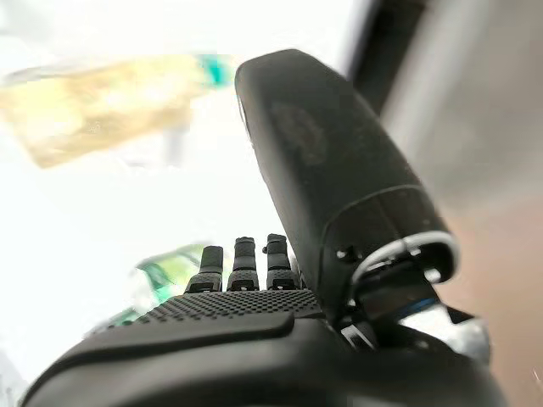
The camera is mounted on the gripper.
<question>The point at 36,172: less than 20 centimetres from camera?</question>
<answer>No</answer>
